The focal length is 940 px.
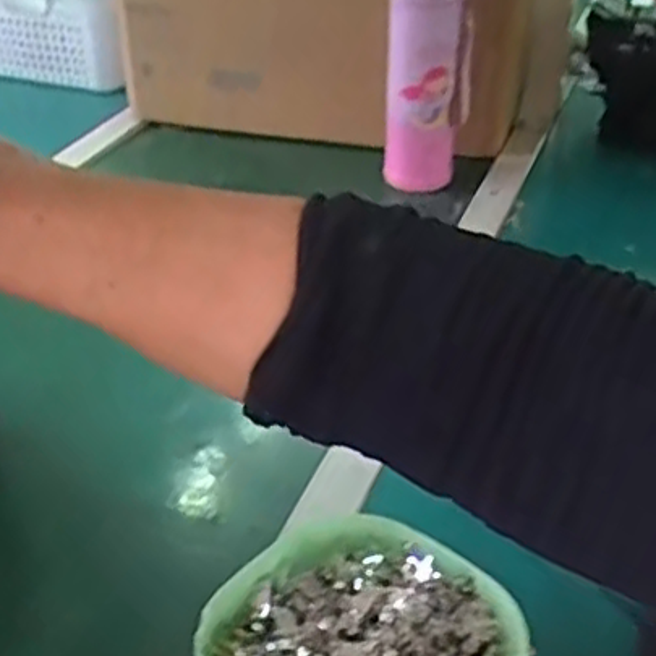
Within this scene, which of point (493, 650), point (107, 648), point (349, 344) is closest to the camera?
point (349, 344)

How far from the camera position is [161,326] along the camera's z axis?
0.285 m

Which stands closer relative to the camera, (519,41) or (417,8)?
(417,8)

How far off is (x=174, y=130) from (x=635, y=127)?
0.495 metres

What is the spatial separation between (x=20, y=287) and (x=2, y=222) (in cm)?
2.1

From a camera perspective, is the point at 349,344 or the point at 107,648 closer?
the point at 349,344

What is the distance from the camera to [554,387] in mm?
245

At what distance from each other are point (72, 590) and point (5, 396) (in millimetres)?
151

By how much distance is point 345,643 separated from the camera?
44.6 centimetres

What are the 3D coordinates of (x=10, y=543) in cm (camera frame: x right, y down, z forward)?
(-21.9, 14.9, 63.7)

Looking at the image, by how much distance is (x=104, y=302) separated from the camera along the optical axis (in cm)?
28.9

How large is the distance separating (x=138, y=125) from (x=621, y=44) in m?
0.508

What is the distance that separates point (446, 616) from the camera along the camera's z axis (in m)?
0.465

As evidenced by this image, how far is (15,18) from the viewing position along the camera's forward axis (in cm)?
108.8

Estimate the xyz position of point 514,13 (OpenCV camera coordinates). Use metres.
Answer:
(0.171, -0.289, 0.876)

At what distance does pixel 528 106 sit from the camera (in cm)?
98.2

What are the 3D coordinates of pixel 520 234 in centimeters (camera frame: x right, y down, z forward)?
(16.8, -8.2, 82.8)

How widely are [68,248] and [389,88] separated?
631 mm

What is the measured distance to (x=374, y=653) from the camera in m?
0.440

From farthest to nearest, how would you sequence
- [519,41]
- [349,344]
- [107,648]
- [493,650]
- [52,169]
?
[519,41] → [107,648] → [493,650] → [52,169] → [349,344]

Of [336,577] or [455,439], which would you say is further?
[336,577]

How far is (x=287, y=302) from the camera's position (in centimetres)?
26.6

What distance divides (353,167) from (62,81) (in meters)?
0.409
